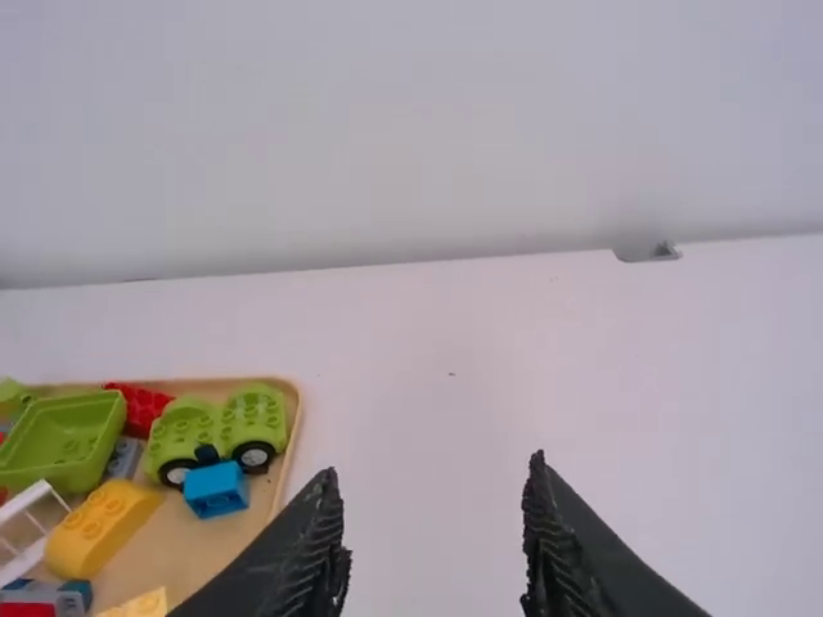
- To centre the small blue block at (217, 490) in the shot, which way should the camera pan, left or right?
- Left.
- Which way should a virtual pan shift the view, left or right, so that the smaller yellow block at (99, 526) drifts toward the edge?
- Right.
- If the gripper swept sideways toward the smaller yellow block at (99, 526), which of its sides, left or right, would the gripper reach last, as seen from the camera?
- Left.
- Could a small rightward step, from the camera's view, help line the gripper up with the small blue block at (217, 490)?
- No.
